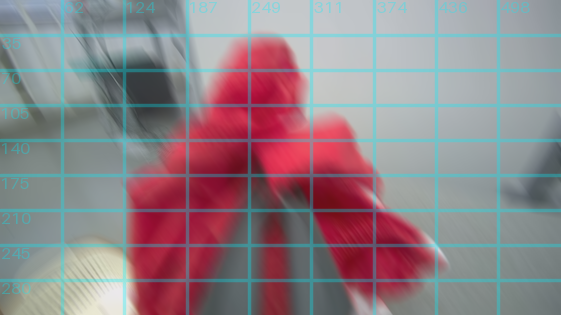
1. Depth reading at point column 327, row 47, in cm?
55.1cm
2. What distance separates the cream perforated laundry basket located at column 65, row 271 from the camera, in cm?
46.7cm
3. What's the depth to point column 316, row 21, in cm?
53.4cm
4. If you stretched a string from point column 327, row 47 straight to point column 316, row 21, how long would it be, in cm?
7.0cm
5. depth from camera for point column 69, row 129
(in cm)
171.0cm
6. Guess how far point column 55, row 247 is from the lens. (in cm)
71.1cm
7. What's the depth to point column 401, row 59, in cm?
49.0cm
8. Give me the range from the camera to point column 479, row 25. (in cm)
40.3cm
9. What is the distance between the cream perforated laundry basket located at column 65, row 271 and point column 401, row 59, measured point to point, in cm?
92.3cm
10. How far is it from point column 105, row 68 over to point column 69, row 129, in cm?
81.4cm
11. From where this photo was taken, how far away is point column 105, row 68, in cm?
133.1cm
